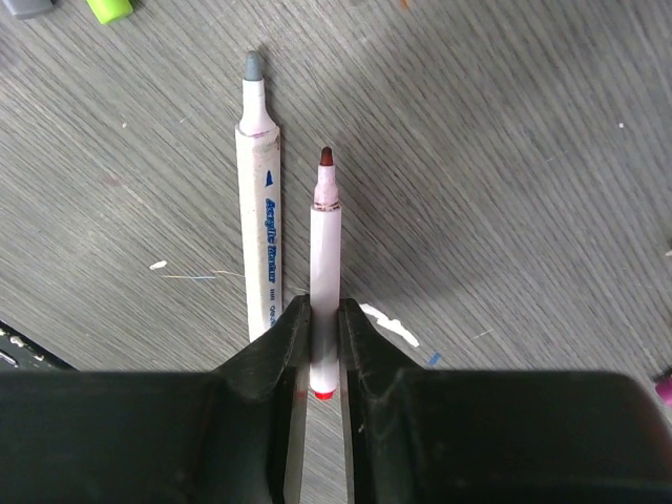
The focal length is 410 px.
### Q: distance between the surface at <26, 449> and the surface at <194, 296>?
Approximately 13.7 centimeters.

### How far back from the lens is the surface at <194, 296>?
Approximately 16.4 centimeters.

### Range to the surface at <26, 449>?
Approximately 3.0 centimeters.

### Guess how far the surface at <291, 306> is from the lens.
Approximately 13.3 centimeters.

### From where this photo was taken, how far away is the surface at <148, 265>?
Approximately 15.7 centimeters.

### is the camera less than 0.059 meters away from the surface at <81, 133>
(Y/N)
N.

